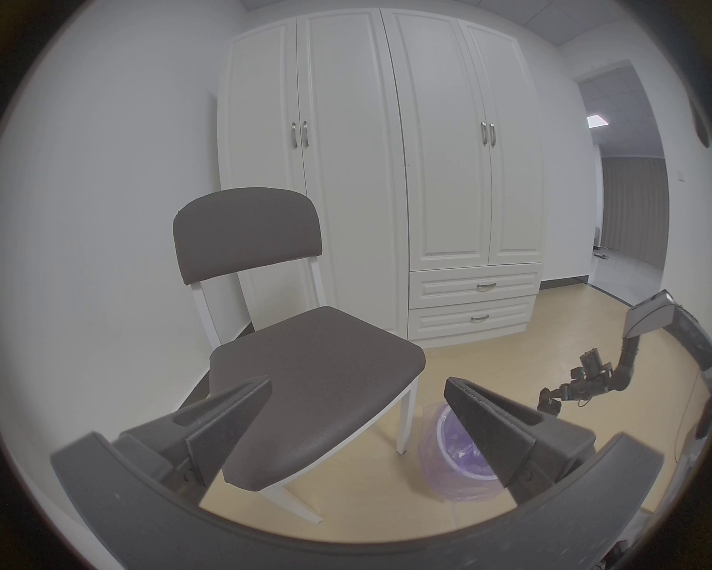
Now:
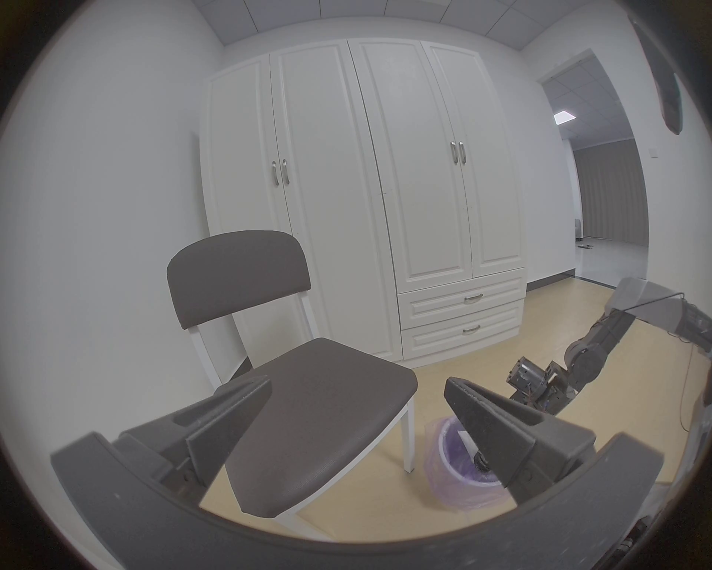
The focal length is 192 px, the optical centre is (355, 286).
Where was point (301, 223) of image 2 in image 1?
[317, 188]
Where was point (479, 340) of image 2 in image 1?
[485, 330]
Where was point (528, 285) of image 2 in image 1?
[542, 283]
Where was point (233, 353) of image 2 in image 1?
[236, 317]
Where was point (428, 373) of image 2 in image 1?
[431, 356]
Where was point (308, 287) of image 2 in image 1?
[319, 252]
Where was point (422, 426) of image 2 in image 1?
[418, 409]
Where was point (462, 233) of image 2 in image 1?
[484, 217]
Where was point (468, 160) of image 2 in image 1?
[497, 143]
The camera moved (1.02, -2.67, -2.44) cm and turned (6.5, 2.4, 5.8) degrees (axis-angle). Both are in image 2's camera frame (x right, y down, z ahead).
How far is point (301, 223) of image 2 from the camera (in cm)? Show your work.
In image 1: (317, 188)
Lens distortion: small
Corrected for the turn = (317, 188) rotated by (-6.5, -2.4, -5.8) degrees = (302, 218)
Disparity in y = 218 - 223 = -5 px, too small to triangulate
Estimated depth: about 76.2 cm
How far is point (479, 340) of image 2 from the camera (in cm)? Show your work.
In image 1: (485, 330)
Lens distortion: too large to triangulate
Estimated depth: about 96.7 cm
